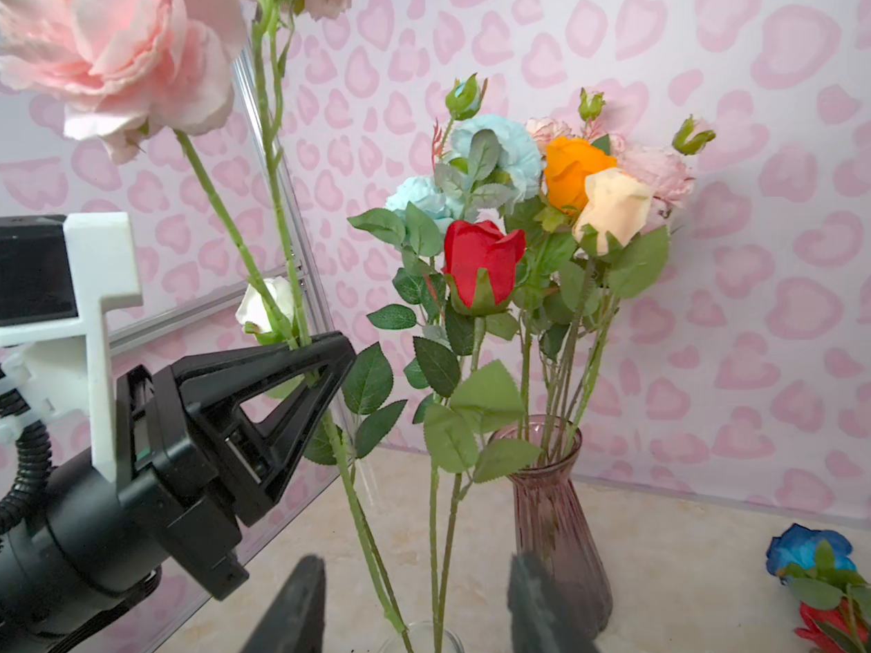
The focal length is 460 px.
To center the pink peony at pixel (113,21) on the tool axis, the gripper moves 3.7 in to the left and 3.9 in up.
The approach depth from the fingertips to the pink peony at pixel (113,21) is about 4.3 in.
